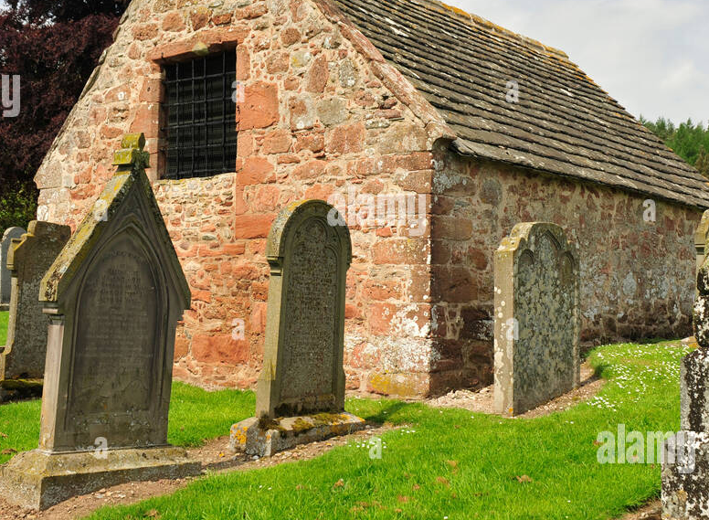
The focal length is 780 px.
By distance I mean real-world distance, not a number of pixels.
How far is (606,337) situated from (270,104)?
6654 millimetres

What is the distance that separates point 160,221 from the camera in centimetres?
652

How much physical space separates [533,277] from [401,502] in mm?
4192

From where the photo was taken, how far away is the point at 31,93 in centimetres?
2031

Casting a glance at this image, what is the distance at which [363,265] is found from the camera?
383 inches

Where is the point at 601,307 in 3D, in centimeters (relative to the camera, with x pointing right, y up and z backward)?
(408, -78, -1270)

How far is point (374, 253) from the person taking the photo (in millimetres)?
9629

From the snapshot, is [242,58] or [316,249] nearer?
[316,249]

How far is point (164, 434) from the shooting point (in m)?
6.54

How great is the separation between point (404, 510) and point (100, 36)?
17318 mm

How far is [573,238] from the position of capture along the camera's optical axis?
9.59 meters

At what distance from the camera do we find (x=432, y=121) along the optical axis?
922 centimetres

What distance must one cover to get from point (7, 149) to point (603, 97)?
49.6ft

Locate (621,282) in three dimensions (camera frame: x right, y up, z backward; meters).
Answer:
(4.61, -0.39, -13.24)

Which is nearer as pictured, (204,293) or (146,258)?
(146,258)

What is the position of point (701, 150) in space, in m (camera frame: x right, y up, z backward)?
(29.98, 9.47, -66.16)

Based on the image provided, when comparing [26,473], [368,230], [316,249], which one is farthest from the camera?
[368,230]

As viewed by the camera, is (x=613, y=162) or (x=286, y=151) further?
(x=613, y=162)

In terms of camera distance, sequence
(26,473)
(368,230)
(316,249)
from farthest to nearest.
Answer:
(368,230)
(316,249)
(26,473)

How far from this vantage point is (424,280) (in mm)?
9185

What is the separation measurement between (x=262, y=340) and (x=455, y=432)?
4.04 m

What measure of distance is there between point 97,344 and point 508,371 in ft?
14.1

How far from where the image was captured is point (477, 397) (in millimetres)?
9061
